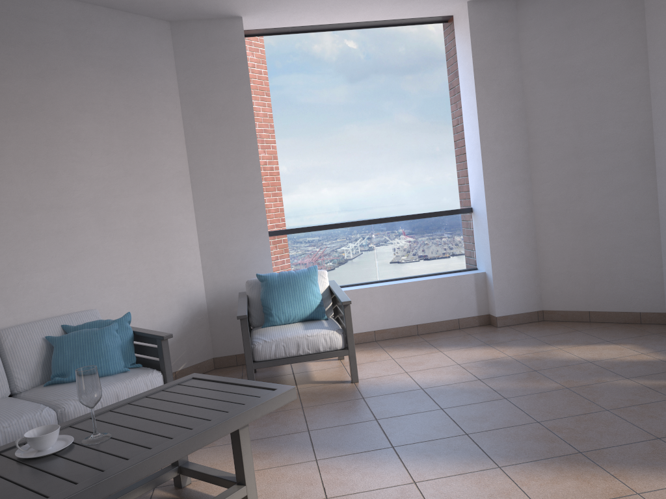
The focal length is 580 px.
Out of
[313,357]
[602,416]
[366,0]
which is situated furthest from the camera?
[366,0]

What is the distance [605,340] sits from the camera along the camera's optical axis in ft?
14.6

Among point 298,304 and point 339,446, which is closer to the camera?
point 339,446

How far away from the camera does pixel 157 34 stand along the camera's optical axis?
4.59 m

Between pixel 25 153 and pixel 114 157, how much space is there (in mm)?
639

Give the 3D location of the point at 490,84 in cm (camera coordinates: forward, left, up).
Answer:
(510, -139, 146)

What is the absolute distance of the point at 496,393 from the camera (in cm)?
358

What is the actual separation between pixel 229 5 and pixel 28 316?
2.71 meters

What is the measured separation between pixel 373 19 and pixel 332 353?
3.08m

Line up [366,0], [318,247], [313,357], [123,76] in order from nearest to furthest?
1. [313,357]
2. [123,76]
3. [366,0]
4. [318,247]

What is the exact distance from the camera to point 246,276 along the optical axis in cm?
490

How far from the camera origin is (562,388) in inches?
139

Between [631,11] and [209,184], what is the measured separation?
3.66 metres

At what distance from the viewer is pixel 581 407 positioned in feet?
10.5

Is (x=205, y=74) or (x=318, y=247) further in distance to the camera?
(x=318, y=247)

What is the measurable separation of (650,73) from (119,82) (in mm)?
4100

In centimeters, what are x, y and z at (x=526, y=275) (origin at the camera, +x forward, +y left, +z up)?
(525, -176, -24)

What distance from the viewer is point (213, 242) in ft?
15.9

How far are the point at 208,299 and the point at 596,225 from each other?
3359 mm

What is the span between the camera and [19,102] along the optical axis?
146 inches

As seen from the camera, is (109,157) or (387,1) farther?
(387,1)

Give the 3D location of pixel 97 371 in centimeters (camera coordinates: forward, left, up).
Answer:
(223, 91, -47)

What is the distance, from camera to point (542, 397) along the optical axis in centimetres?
342
